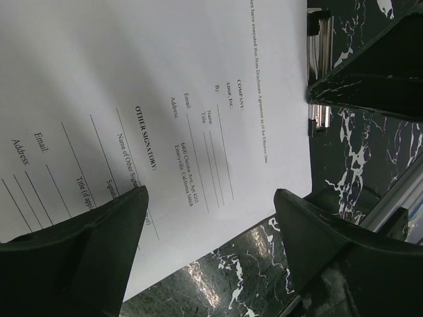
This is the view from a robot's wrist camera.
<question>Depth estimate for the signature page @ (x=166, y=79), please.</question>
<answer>14.4 centimetres, roughly.</answer>
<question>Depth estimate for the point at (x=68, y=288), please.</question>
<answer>7.0 centimetres, roughly.</answer>
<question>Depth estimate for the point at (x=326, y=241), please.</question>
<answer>8.3 centimetres, roughly.</answer>
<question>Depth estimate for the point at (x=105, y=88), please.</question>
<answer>12.8 centimetres, roughly.</answer>
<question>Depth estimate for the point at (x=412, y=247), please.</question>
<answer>6.4 centimetres, roughly.</answer>
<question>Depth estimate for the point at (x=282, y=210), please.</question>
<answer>13.3 centimetres, roughly.</answer>
